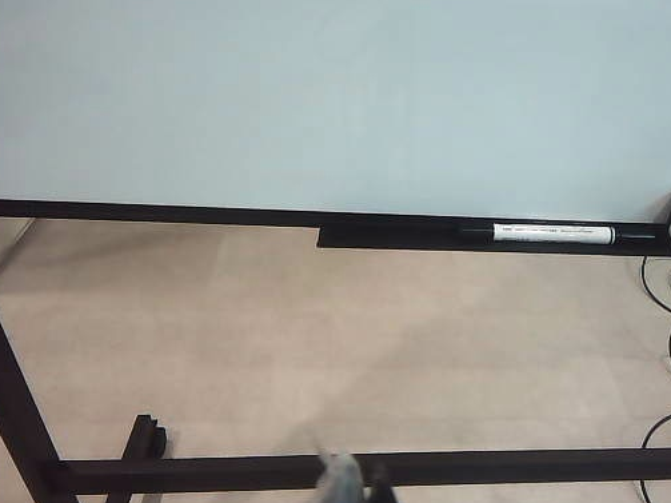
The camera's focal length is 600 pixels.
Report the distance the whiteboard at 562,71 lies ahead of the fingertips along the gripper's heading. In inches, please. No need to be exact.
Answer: 16 inches forward.
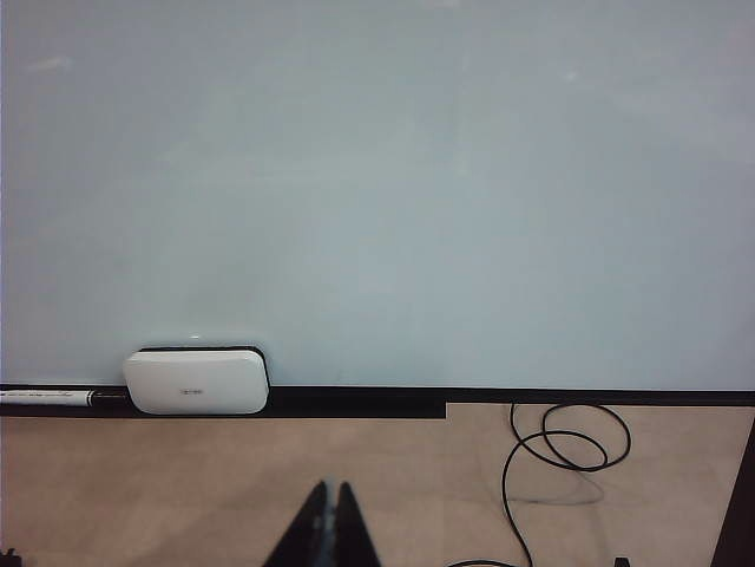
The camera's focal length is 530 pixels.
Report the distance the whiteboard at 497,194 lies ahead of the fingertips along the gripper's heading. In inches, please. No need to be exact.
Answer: 13 inches forward.
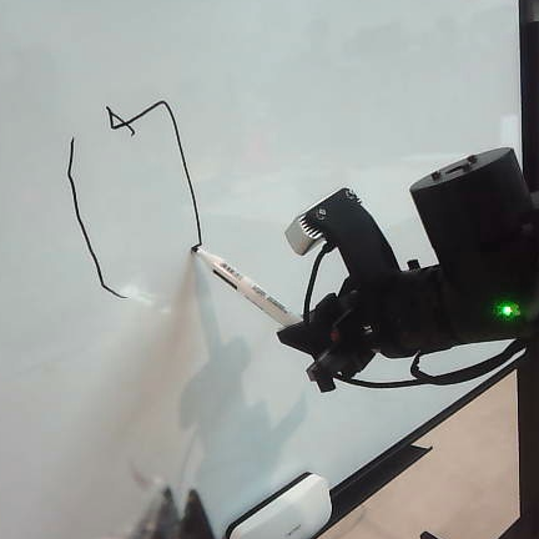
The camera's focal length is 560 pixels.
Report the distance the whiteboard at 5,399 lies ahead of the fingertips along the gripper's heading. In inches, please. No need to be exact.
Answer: 11 inches forward.
